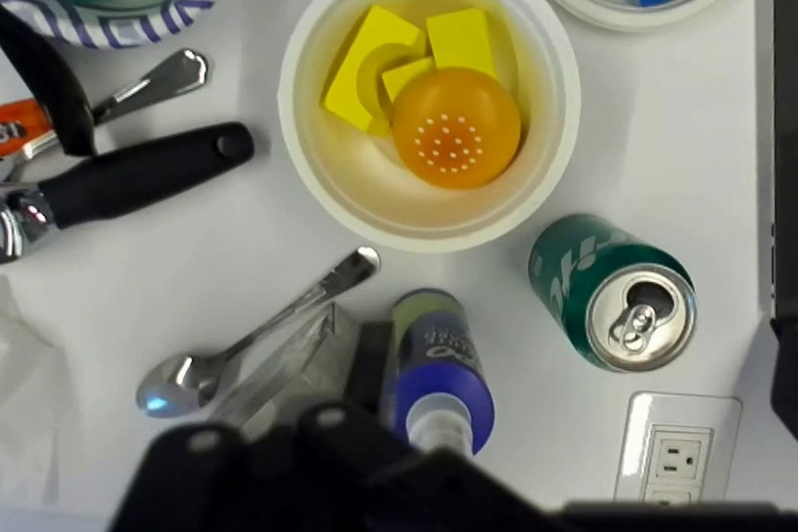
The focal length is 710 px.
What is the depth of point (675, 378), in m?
0.478
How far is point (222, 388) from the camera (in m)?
0.444
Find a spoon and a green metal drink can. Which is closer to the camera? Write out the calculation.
Spoon: at (181, 385), depth ≈ 43.5 cm
Green metal drink can: at (610, 283), depth ≈ 33.2 cm
Comparison: 33.2 < 43.5
Closer: green metal drink can
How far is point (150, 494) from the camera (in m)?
0.096
